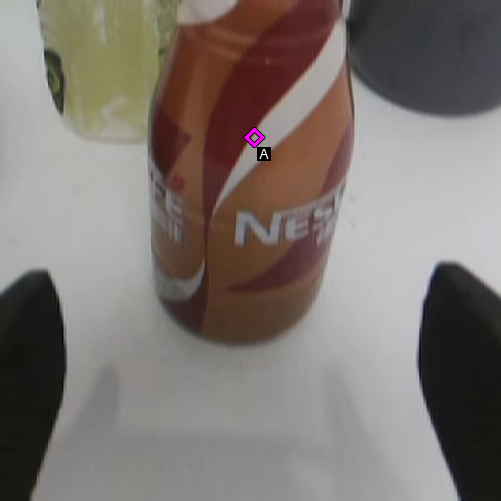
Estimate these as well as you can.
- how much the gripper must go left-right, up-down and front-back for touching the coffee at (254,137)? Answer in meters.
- right: 0.003 meters, then up: 0.016 meters, then forward: 0.050 meters
